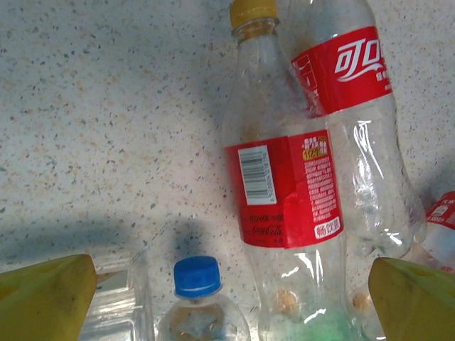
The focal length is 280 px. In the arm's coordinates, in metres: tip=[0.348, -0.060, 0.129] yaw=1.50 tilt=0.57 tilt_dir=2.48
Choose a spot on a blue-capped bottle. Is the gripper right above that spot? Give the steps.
Blue-capped bottle: pixel (204, 315)
Spot straight below the gripper: (178, 215)
Offset right in the picture ≈ 0.014 m
Offset up in the picture ≈ -0.066 m
Picture right, in the arm's axes = (cos(yaw), sin(yaw)) = (cos(1.50), sin(1.50)) = (0.071, 0.997)
Picture up, in the arm's axes = (-sin(yaw), cos(yaw)) = (-0.997, 0.071)
Move = offset right · picture right + offset up · picture up = 0.014 · (0.071, 0.997) + (-0.066) · (-0.997, 0.071) = (0.067, 0.009) m
New position = tip + move = (0.348, -0.060) + (0.067, 0.009) = (0.415, -0.051) m
Length of the move = √(0.067² + 0.009²) = 0.068 m
Lined up (within 0.02 m)? 0.068 ≥ 0.02, so no
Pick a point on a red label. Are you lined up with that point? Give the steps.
Red label: pixel (343, 70)
Spot straight below the gripper: (178, 215)
Offset right in the picture ≈ 0.096 m
Offset up in the picture ≈ 0.098 m
Picture right, in the arm's axes = (cos(yaw), sin(yaw)) = (cos(1.50), sin(1.50)) = (0.071, 0.997)
Picture up, in the arm's axes = (-sin(yaw), cos(yaw)) = (-0.997, 0.071)
Move = offset right · picture right + offset up · picture up = 0.096 · (0.071, 0.997) + 0.098 · (-0.997, 0.071) = (-0.091, 0.103) m
New position = tip + move = (0.348, -0.060) + (-0.091, 0.103) = (0.257, 0.043) m
Length of the move = √((-0.091)² + 0.103²) = 0.137 m
Lined up (within 0.02 m)? 0.137 ≥ 0.02, so no
